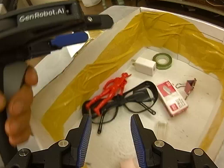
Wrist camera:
the white charger @ x=145, y=65 grip opening: 3.3 centimetres
viewer distance to the green tape roll @ x=162, y=61: 29.4 centimetres
distance the pink-and-white staple box @ x=172, y=97 to the green tape roll @ x=162, y=61: 10.7 centimetres
